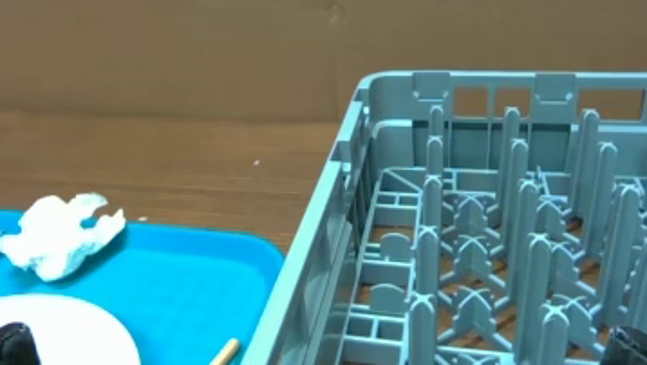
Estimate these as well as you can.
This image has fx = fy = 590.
Query: In this picture, how far from the camera is point (405, 11), in millimeters?
Result: 568 mm
Query: What's the as-the-crow-flies distance from point (396, 315) to point (55, 311), in millimeters?
Result: 206 mm
Query: From the camera, how far is point (196, 46), in millimeters?
Result: 639 mm
Query: What's the depth of point (396, 315) in this frame, in millimeters?
Result: 351 mm
